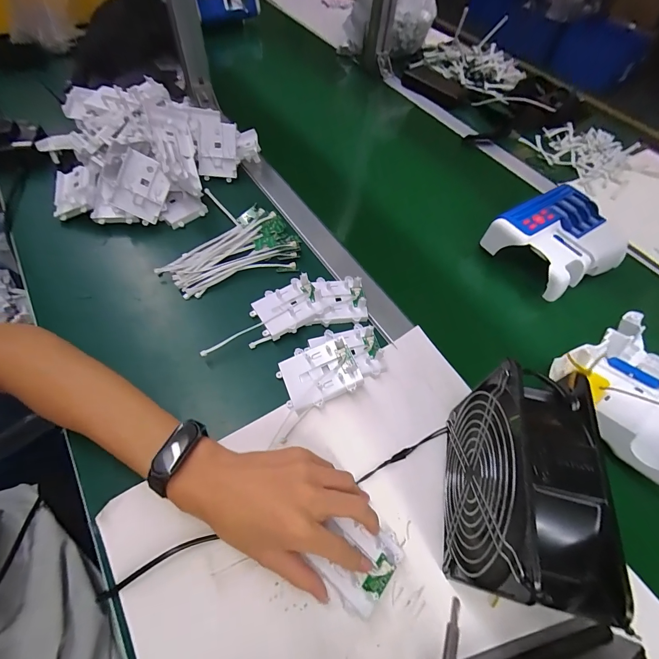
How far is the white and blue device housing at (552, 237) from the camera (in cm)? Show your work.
Edge pixels: (492, 256), (592, 200)
Actual size ≈ 16.8 cm
Size in the image = √((592 − 492)² + (256 − 200)²) = 115 px
Focal length ≈ 340 px
Depth = focal length × actual size / size in the image = 340 × 16.8 / 115 = 49.7 cm
